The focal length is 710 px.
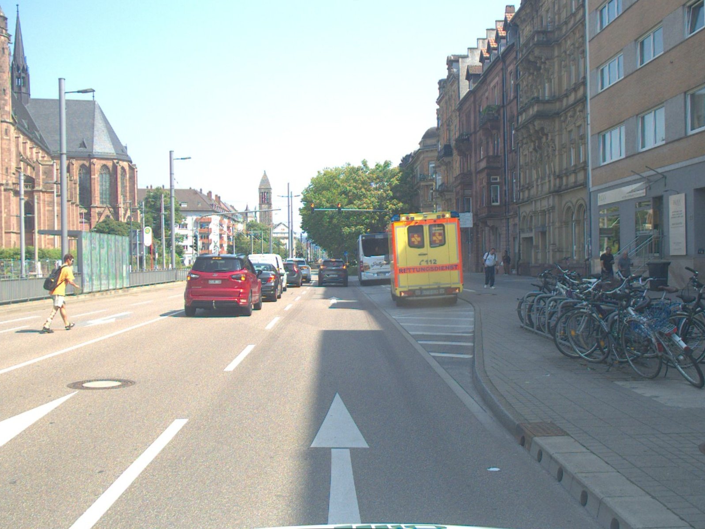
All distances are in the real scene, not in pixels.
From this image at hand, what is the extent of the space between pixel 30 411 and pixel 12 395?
92 centimetres

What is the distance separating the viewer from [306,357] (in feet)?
37.0

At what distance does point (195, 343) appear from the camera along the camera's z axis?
13.0 meters

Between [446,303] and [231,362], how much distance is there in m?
12.7

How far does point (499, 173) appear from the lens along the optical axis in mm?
54266

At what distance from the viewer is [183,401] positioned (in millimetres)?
7690

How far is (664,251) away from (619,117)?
24.0 ft

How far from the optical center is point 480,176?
56283mm

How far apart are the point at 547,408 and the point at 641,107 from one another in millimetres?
26776

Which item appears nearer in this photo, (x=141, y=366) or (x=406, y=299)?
(x=141, y=366)

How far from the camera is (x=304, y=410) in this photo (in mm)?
7335

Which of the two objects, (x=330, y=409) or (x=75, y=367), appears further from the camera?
(x=75, y=367)

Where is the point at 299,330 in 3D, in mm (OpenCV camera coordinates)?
(-1138, 1367, 15397)

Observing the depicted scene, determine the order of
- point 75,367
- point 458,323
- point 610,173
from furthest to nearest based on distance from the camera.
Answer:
1. point 610,173
2. point 458,323
3. point 75,367

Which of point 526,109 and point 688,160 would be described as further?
point 526,109

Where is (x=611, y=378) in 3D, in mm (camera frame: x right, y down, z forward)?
(3055, 1280, 8385)

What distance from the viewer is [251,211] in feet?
197

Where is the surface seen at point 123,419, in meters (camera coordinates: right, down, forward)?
(-2.20, 1.42, 6.84)

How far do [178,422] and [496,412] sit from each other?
3192mm

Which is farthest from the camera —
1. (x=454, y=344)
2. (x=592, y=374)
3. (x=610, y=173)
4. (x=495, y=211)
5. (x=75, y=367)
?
(x=495, y=211)

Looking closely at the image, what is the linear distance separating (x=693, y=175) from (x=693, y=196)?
729mm

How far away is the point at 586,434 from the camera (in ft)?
18.9

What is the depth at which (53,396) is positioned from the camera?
7945mm
